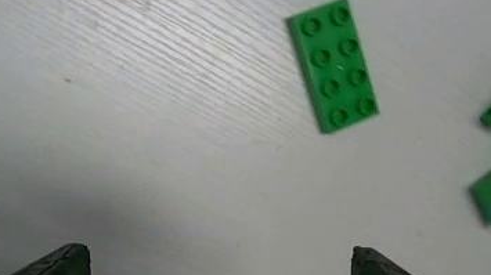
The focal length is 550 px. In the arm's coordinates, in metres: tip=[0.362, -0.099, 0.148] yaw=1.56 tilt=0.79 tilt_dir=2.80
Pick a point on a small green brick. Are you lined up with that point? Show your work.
Small green brick: at (322, 32)
Going straight down, the gripper lands at: (145, 192)
Error right in the image ~ 0.088 m
Error up in the image ~ 0.080 m
Image right, in the arm's axes = (cos(yaw), sin(yaw)) = (cos(1.56), sin(1.56)) = (0.011, 1.000)
Image up, in the arm's axes = (-sin(yaw), cos(yaw)) = (-1.000, 0.011)
Move = error right * image right + error up * image up = 0.088 * (0.011, 1.000) + 0.080 * (-1.000, 0.011) = (-0.079, 0.089) m
New position = tip + move = (0.362, -0.099) + (-0.079, 0.089) = (0.283, -0.010) m
Length of the move = sqrt((-0.079)**2 + 0.089**2) = 0.119 m
Lined up (within 0.02 m)? 0.119 >= 0.02, so no
